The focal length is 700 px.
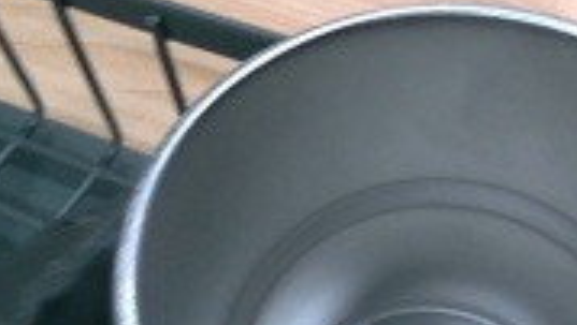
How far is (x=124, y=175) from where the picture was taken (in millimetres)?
205

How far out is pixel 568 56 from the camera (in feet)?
0.279

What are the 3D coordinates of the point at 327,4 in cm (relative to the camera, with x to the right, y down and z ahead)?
(1.8, -6.8, 30.5)

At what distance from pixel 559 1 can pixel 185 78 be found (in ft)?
0.529

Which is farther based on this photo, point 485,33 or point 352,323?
point 352,323

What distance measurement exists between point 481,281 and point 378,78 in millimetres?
46

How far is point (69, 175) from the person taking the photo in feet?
0.689

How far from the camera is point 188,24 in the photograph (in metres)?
0.149

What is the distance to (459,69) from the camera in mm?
93

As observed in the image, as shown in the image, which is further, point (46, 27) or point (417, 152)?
point (46, 27)

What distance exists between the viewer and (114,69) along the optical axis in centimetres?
29.5

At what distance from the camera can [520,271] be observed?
112 millimetres

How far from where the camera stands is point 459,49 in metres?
0.091

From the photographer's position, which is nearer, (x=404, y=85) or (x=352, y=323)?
(x=404, y=85)

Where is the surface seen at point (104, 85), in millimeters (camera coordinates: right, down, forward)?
(-71, -30, 291)

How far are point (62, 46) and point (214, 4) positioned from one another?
0.064 meters

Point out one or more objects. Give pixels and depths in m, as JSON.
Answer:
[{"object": "steel cup", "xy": [462, 284], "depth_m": 0.122}]
